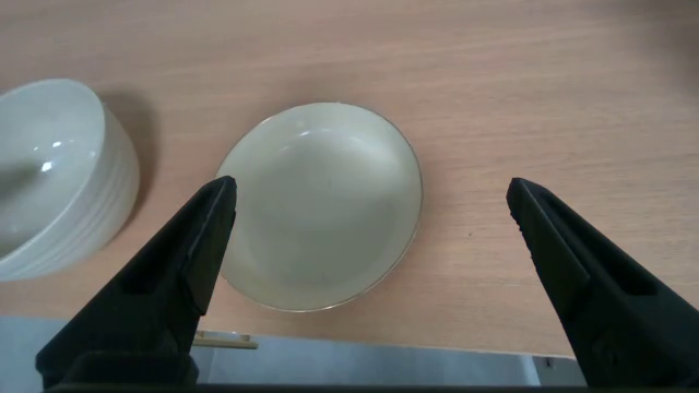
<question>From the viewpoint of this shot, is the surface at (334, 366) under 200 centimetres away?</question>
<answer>yep</answer>
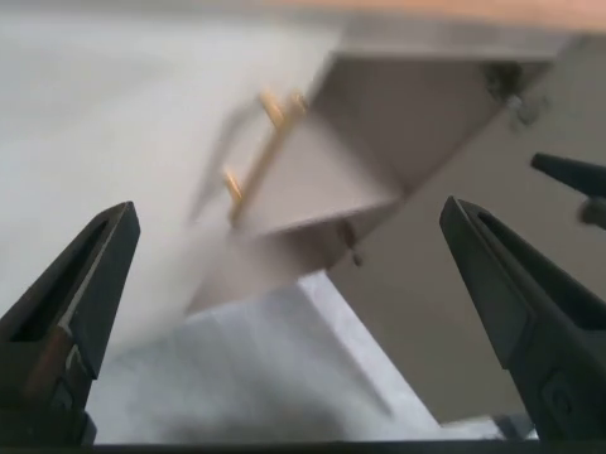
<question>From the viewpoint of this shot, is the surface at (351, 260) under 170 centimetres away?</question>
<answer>yep</answer>
